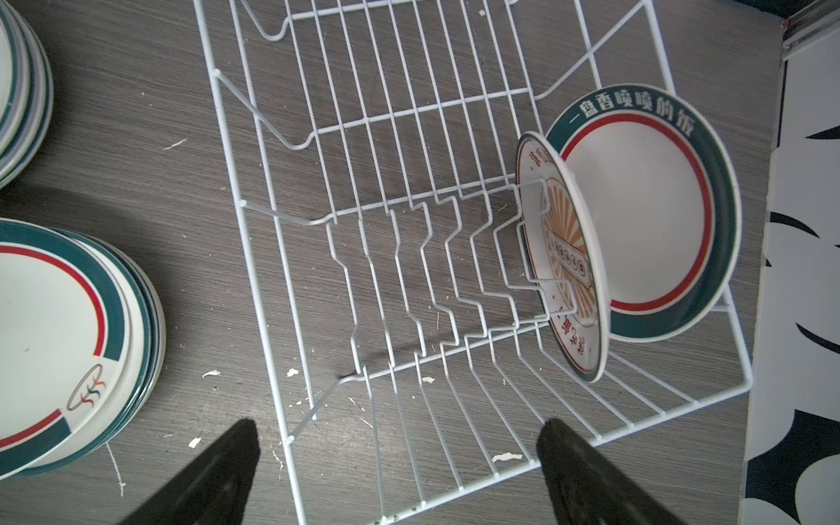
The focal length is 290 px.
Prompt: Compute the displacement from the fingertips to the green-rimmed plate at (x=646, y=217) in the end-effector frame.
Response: Relative to the jaws and in their own frame, the green-rimmed plate at (x=646, y=217) is 16.6 centimetres right, 2.5 centimetres up and 13.5 centimetres forward.

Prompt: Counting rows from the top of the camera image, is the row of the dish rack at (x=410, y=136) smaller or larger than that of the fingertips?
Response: The row number is smaller for the dish rack at (x=410, y=136).

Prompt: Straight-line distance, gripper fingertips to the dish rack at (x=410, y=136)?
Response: From the end effector fingertips to the dish rack at (x=410, y=136) it is 28.2 centimetres.

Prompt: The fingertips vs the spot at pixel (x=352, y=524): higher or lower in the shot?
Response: The fingertips are higher in the shot.

